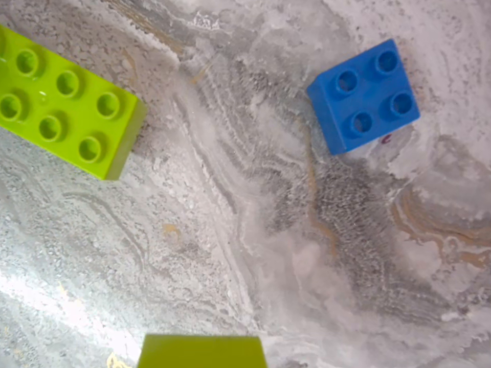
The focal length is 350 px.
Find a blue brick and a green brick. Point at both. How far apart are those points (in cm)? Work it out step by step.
Blue brick: at (364, 101), depth ≈ 13.9 cm
Green brick: at (19, 87), depth ≈ 12.8 cm
Difference across the image ≈ 13.3 cm
Depth difference = 13.9 - 12.8 = 1.1 cm
Straight-line distance = sqrt(difference across the image^2 + depth difference^2) = sqrt(13.3^2 + 1.1^2) = 13.3 cm
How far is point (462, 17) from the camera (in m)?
0.151
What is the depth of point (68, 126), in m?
0.128
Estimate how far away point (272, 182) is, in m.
0.164
